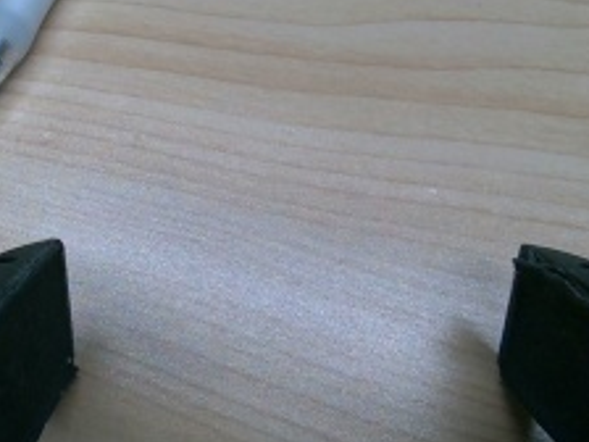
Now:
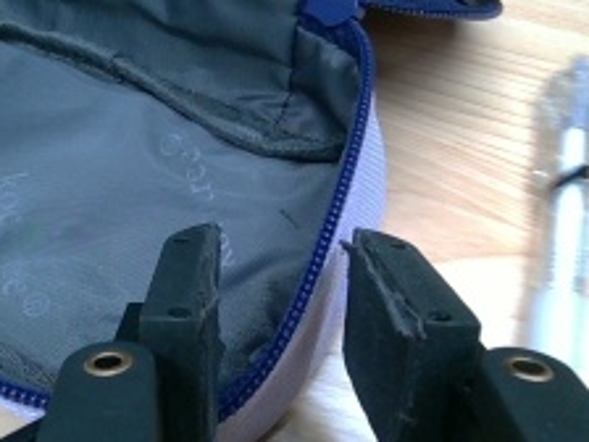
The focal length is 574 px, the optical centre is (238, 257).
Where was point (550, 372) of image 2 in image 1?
on the gripper
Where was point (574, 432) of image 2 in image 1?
on the gripper
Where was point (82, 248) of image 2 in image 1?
out of view
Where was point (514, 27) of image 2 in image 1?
out of view
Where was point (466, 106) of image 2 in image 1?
out of view
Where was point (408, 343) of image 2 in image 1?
on the gripper
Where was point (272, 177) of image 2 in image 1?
out of view
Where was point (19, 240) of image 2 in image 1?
out of view
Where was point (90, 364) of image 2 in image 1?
on the gripper
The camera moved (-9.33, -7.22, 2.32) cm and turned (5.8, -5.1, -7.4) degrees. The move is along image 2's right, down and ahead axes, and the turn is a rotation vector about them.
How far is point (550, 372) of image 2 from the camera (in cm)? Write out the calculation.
In image 1: it moves with the camera, so can't triangulate
Depth by eye ≈ 6.9 cm
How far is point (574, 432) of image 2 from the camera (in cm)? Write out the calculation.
In image 1: it moves with the camera, so can't triangulate
Depth by eye ≈ 5.9 cm
